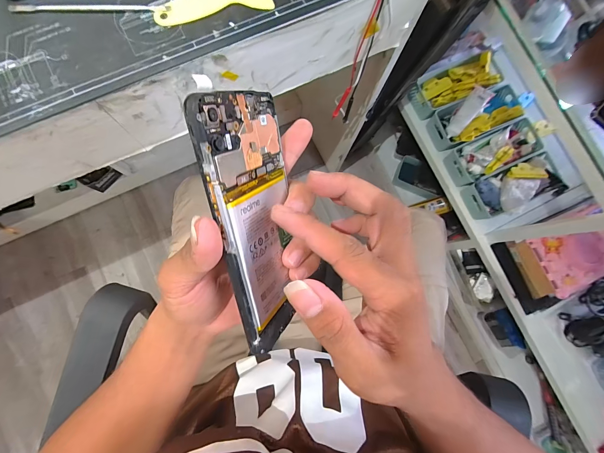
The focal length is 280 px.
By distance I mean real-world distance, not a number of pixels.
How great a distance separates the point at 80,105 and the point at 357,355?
34.8cm

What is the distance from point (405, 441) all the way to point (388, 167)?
92.8cm

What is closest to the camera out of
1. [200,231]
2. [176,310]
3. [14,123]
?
[200,231]

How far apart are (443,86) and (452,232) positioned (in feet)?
1.653

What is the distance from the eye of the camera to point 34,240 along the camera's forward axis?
0.981 metres

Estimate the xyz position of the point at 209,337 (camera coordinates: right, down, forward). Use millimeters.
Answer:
(-80, 95, 243)

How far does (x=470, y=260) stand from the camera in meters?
0.962

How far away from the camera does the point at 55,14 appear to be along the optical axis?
29.8 cm

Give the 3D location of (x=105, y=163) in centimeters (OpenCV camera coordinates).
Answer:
(-26.7, -8.6, 38.6)

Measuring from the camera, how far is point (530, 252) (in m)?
0.729

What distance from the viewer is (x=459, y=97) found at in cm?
75.7

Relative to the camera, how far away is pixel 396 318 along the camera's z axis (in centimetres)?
16.0

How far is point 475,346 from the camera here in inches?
40.60

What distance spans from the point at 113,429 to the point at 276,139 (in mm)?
272

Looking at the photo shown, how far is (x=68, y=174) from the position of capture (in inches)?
14.83

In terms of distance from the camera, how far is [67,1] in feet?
0.984

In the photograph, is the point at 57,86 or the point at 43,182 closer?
the point at 57,86

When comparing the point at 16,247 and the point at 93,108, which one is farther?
the point at 16,247

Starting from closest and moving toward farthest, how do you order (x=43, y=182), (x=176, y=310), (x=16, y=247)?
(x=176, y=310) → (x=43, y=182) → (x=16, y=247)

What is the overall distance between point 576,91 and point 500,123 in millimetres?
217

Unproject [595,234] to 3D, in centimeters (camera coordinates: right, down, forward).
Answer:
(74.9, 2.0, 72.3)

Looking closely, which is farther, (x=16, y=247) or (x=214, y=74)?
(x=16, y=247)

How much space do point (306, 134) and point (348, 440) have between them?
10.82 inches
